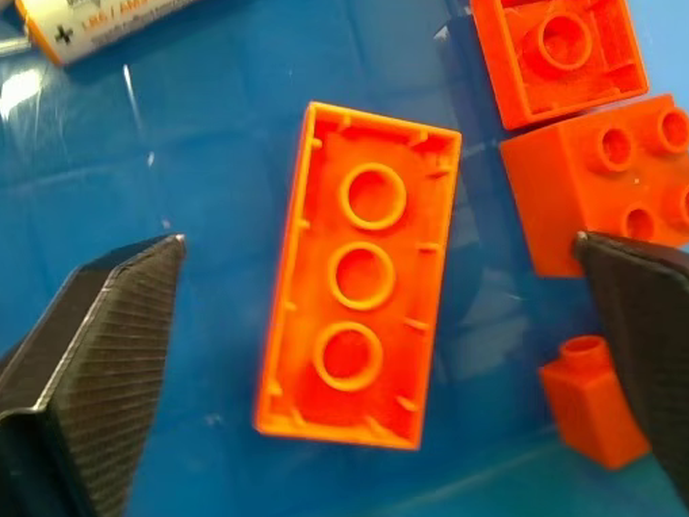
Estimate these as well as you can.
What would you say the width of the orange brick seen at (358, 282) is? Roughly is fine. 33mm
